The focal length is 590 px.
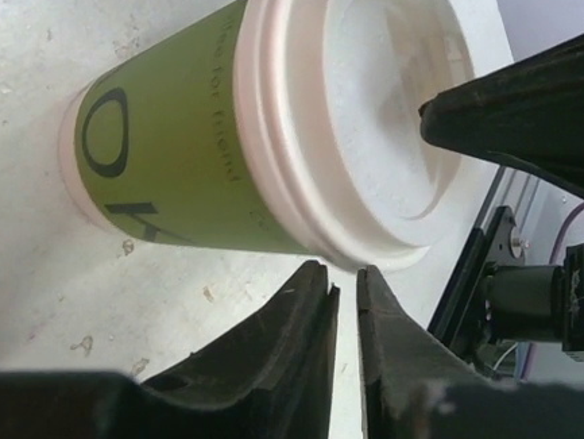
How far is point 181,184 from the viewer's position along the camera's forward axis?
6.21 inches

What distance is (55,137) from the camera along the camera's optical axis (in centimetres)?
20.6

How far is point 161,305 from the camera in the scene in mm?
233

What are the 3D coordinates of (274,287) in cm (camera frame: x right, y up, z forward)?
(-0.8, -3.2, 28.3)

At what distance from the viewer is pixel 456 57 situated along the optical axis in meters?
0.166

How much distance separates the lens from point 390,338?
0.302 ft

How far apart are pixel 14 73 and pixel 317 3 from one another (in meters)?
0.116

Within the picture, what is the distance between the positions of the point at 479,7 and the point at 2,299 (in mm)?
474

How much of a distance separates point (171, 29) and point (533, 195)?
0.473 metres

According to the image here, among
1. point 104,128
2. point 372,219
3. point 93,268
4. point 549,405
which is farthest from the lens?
point 93,268

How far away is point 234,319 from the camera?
262 mm

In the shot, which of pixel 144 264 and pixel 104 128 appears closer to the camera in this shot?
pixel 104 128

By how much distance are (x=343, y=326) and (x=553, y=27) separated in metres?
0.458

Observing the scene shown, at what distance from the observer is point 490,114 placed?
0.118 meters

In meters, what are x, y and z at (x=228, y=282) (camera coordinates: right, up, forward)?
(-0.027, -0.028, 0.261)

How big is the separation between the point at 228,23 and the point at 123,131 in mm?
49

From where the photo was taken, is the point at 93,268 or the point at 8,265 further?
the point at 93,268

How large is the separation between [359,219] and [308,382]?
4.7 centimetres

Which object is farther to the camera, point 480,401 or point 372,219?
point 372,219

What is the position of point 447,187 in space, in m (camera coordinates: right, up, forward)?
(0.043, 0.009, 0.159)

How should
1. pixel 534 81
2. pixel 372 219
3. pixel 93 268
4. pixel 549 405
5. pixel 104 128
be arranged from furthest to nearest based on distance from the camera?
pixel 93 268, pixel 104 128, pixel 372 219, pixel 534 81, pixel 549 405

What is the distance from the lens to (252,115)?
0.128 m

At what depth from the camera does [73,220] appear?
0.209 meters
